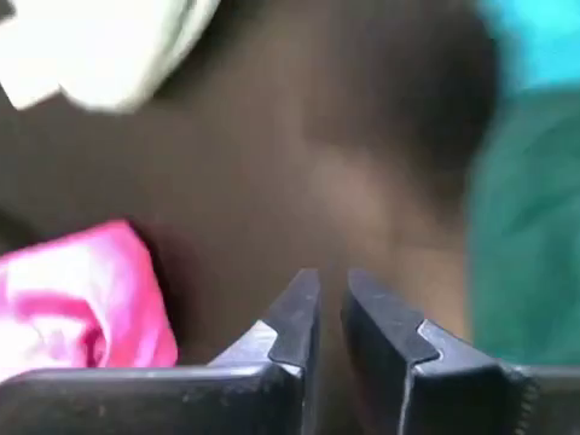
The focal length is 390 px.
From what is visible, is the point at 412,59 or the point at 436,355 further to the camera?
the point at 412,59

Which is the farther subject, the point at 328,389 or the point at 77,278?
the point at 328,389

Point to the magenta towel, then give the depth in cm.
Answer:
[46, 326], 22.4 cm

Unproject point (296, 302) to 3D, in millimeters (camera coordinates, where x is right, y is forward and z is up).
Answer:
(1, 82, -18)

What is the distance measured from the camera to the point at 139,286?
0.225 meters

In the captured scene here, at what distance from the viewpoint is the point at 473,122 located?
187mm

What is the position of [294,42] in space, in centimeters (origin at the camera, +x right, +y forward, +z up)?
(0.2, 18.9, 8.4)

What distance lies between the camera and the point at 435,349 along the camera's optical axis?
62 millimetres

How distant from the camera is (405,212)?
20.8 cm

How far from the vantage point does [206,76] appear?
0.202 m

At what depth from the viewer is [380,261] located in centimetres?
22.0

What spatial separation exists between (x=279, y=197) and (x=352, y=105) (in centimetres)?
6.2

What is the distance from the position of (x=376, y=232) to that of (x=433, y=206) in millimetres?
33

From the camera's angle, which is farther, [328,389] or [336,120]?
[328,389]

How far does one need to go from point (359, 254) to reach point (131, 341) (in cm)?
13.5

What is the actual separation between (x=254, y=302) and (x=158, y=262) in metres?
0.065

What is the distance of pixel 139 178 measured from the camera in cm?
22.8

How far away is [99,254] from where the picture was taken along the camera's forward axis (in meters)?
0.220
